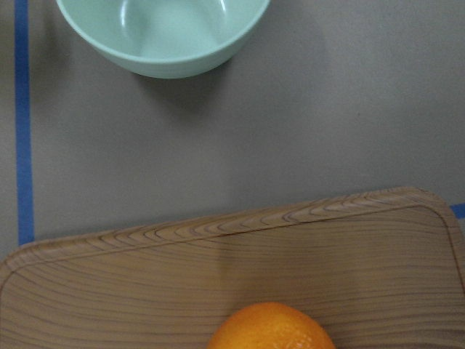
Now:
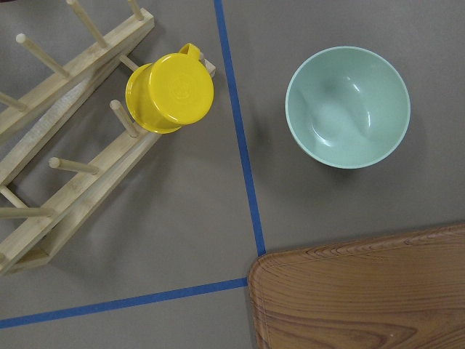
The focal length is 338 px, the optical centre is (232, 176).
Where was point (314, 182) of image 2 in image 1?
[135, 120]
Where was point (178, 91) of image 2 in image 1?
out of view
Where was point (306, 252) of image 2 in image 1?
[99, 237]
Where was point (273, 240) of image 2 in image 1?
[50, 219]
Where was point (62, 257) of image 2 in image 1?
out of view
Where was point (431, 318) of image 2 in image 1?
out of view
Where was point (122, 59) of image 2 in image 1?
out of view
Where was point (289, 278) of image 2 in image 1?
[58, 287]
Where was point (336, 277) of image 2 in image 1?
[149, 284]
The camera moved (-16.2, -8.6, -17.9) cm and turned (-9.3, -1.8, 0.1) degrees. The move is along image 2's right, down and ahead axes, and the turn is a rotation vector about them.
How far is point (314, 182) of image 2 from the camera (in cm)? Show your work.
Same point in image 1: (135, 120)
Lens distortion: small
Corrected for the turn = (135, 120) rotated by (9.3, 1.8, -0.1) degrees = (143, 62)
Parallax in x = 143 - 314 = -171 px
Pixels from centre = 143 - 232 = -89 px
Depth = (focal length * move right - pixels from centre * move ahead) / parallax = (338 * (-16.2) - (-89) * (-17.9)) / (-171) = (-5475.6 - 1593.1) / (-171) = -7068.7 / (-171) = 41.3 cm
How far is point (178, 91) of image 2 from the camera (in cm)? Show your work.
Same point in image 1: out of view, so can't triangulate
Depth by eye ~ 31.6 cm
